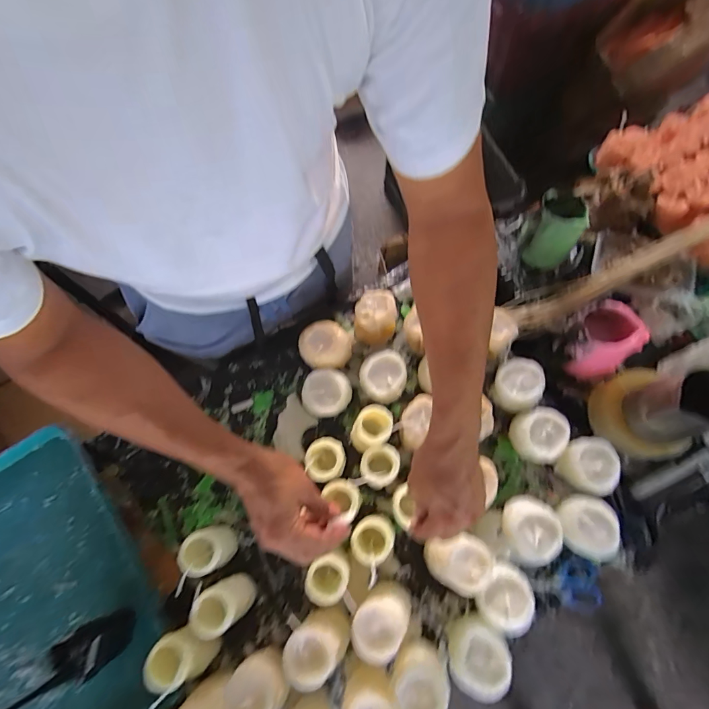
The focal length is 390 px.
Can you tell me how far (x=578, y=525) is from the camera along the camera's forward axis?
53.3 cm

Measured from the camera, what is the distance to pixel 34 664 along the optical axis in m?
0.53

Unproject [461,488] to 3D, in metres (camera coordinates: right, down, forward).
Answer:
(0.110, 0.138, 0.399)

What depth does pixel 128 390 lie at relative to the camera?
0.39m

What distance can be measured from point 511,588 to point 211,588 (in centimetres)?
39.0

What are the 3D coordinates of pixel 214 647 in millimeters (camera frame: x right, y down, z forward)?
(-192, 402, 532)

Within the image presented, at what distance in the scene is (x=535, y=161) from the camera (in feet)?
6.10

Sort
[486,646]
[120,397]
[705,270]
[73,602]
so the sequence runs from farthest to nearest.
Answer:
[705,270], [73,602], [486,646], [120,397]

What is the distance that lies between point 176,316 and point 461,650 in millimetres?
617

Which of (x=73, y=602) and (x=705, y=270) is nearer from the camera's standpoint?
(x=73, y=602)

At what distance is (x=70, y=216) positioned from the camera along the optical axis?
238mm

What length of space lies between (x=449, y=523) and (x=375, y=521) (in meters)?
0.15

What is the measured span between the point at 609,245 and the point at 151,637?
39.21 inches

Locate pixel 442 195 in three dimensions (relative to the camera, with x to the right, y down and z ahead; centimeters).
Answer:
(8.8, -15.8, 38.6)

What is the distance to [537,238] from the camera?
707 mm

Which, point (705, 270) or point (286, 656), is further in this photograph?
point (705, 270)

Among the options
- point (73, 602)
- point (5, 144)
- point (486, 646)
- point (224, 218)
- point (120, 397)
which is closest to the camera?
point (5, 144)

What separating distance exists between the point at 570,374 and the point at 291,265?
20.79 inches

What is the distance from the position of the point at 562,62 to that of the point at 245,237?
1988 millimetres

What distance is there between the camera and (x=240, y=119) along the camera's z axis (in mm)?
243

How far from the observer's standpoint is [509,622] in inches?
19.45

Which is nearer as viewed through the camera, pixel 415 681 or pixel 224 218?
pixel 224 218

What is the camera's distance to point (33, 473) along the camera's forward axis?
0.62 m
